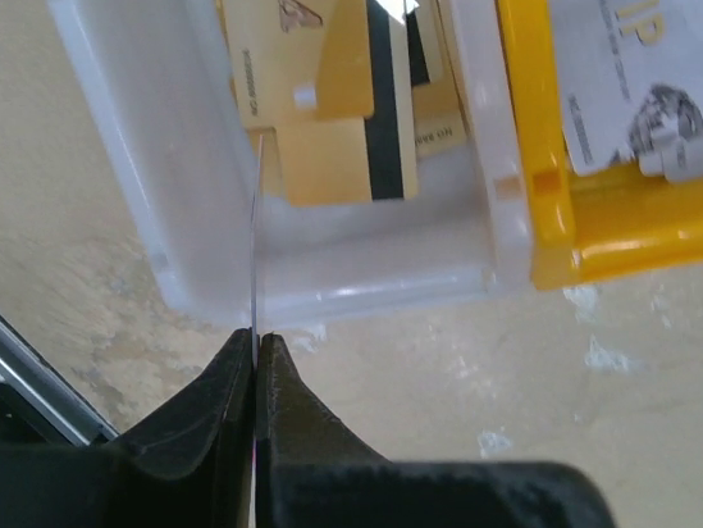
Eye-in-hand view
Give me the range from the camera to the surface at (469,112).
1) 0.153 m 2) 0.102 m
1
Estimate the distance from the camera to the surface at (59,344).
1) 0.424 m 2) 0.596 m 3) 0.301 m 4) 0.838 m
3
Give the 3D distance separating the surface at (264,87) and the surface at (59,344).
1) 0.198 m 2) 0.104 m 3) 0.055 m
1
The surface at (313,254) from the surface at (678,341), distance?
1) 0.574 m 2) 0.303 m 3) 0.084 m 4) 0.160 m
4
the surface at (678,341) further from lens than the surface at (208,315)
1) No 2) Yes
2
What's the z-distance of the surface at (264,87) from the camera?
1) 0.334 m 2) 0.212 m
2
